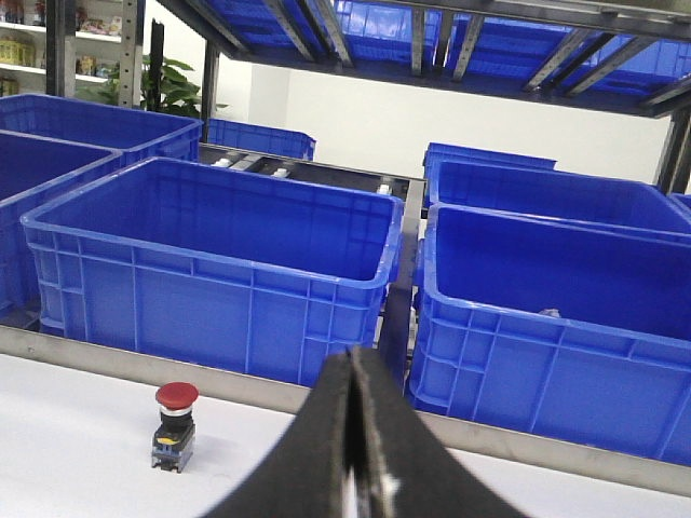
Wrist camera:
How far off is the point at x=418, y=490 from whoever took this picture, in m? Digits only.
0.066
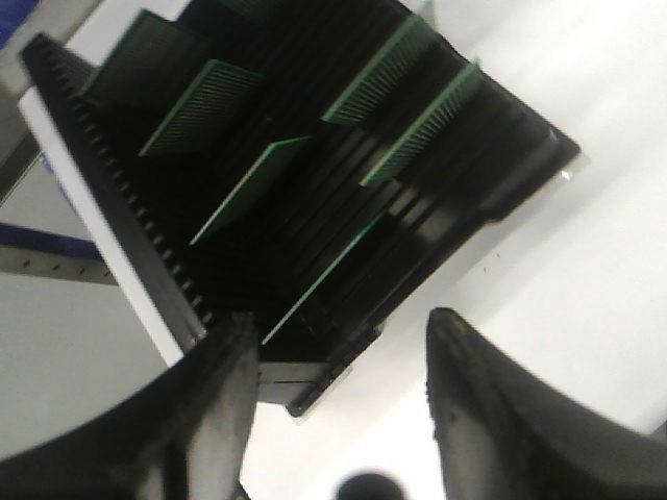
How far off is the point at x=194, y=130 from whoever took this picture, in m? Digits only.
0.287
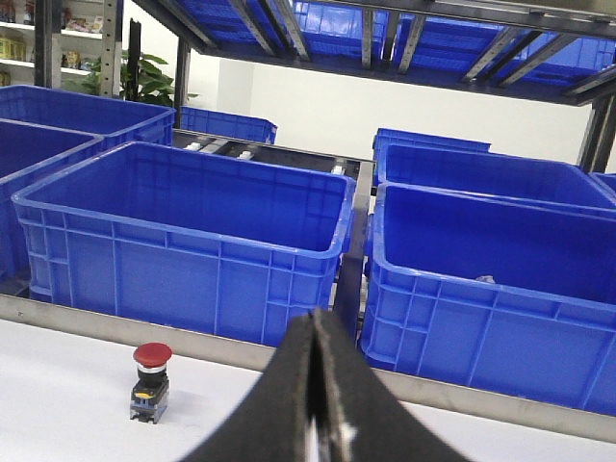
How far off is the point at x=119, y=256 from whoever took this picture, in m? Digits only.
0.617
